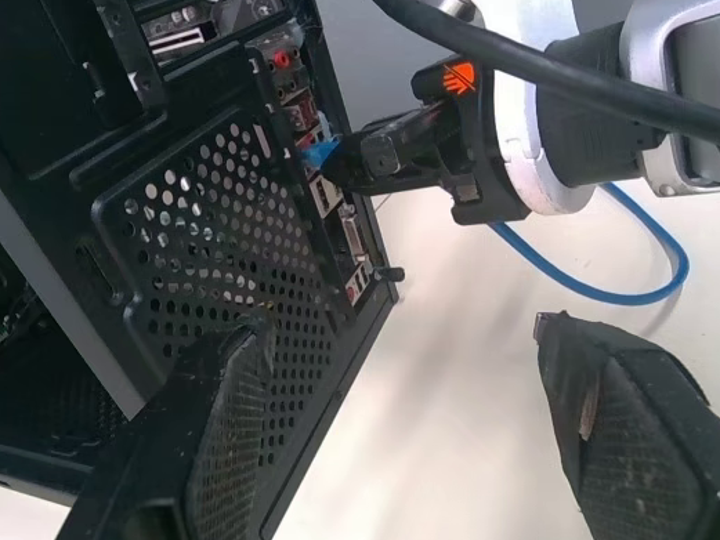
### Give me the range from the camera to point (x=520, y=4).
16.2cm or so.

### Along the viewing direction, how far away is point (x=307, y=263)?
27.4cm, roughly.

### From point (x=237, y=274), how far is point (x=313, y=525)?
Estimated: 11.9cm.

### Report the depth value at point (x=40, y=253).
Maybe 15.3cm.

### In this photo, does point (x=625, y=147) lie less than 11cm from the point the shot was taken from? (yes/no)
no

